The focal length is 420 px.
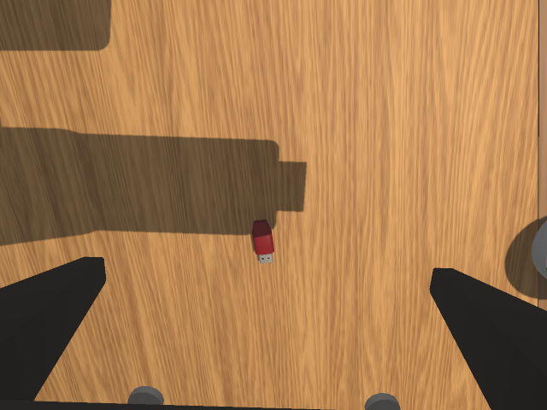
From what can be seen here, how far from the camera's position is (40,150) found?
9.43 inches

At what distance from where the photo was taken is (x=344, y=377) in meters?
0.295

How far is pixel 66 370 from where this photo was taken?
0.296m

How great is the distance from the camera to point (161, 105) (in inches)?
9.04

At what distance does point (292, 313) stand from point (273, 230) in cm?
6.2

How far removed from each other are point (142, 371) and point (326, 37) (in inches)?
9.90

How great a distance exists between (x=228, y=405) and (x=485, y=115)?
259mm

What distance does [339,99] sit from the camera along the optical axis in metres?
0.227

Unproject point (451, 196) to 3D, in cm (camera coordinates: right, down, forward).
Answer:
(10.6, -0.5, 24.6)

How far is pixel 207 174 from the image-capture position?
24.3 cm

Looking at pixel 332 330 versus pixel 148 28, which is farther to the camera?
pixel 332 330

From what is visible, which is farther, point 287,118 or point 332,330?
point 332,330

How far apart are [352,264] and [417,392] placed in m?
0.117

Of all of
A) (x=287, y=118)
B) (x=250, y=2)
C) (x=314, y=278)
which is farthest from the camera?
(x=314, y=278)

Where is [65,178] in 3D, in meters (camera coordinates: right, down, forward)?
(-0.123, -0.015, 0.245)

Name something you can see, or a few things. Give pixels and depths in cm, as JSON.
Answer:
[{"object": "plug", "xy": [262, 240], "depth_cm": 25.1}]

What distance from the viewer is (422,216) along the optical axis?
0.823 ft

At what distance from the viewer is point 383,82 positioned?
22.4 cm
